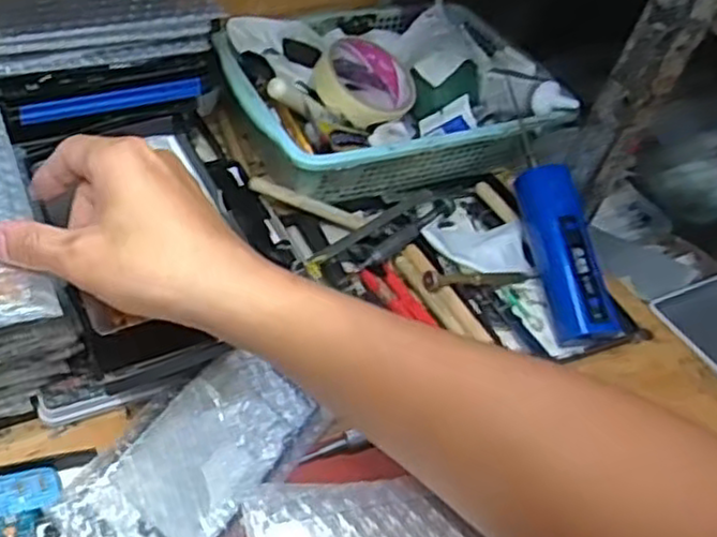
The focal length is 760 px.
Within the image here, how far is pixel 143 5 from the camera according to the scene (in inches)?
19.88

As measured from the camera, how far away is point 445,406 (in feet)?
1.098

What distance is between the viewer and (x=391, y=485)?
396mm

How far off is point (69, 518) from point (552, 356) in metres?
0.338

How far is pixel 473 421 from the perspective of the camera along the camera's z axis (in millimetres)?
335

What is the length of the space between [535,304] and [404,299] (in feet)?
0.341

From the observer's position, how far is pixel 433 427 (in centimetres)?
34.0

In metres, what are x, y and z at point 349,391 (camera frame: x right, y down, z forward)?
(-0.006, 0.054, 0.344)

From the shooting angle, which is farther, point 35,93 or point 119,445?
point 35,93

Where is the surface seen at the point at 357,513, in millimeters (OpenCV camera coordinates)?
(-4, 119, 381)

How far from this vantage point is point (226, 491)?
424 mm

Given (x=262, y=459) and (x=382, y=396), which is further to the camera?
(x=262, y=459)

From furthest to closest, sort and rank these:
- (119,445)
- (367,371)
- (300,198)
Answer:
(300,198) > (119,445) > (367,371)

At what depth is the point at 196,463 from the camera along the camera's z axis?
0.424m

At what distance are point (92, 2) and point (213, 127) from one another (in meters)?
0.180

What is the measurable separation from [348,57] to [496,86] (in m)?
0.128

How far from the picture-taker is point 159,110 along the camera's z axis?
56.3 centimetres

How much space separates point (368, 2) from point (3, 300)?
1.582 ft

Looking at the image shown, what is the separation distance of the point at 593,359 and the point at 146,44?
38.4 cm

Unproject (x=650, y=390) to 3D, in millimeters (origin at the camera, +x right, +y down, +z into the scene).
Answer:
(190, 82, 569)

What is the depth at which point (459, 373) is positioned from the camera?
33.4cm

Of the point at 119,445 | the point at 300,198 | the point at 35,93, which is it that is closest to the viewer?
the point at 119,445
